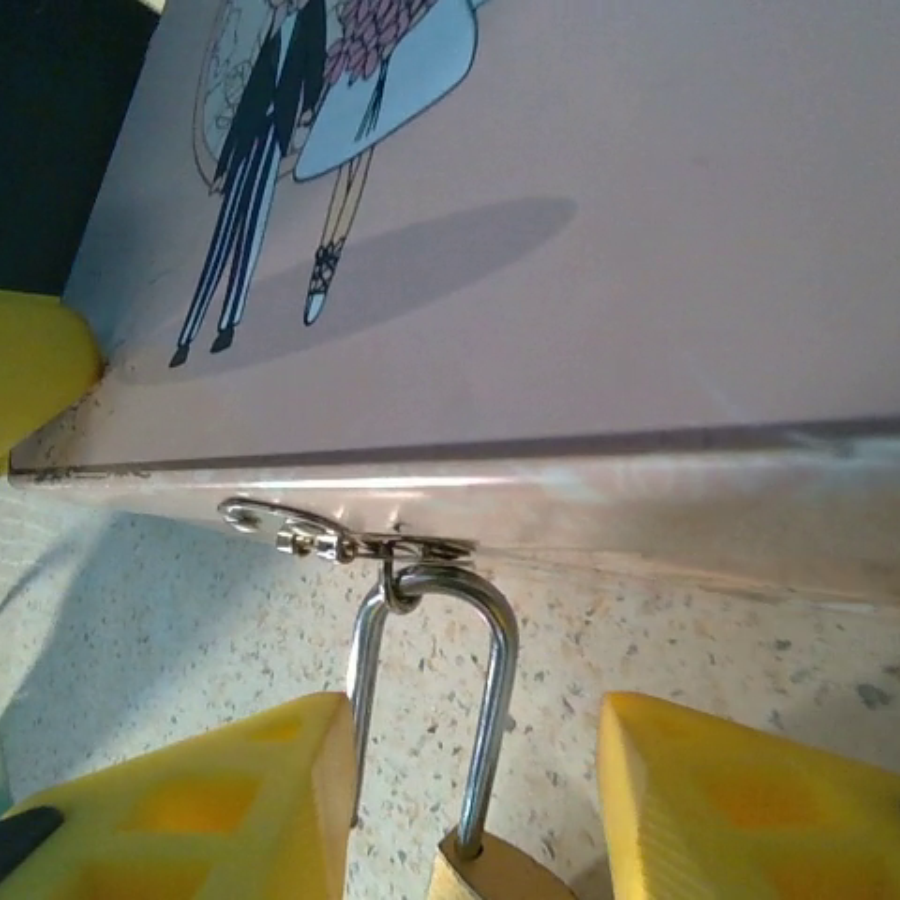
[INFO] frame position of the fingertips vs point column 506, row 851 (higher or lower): higher
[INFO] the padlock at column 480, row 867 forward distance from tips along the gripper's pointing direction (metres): 0.008
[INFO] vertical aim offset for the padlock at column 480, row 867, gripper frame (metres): down by 0.039
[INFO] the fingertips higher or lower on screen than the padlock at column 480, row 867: higher
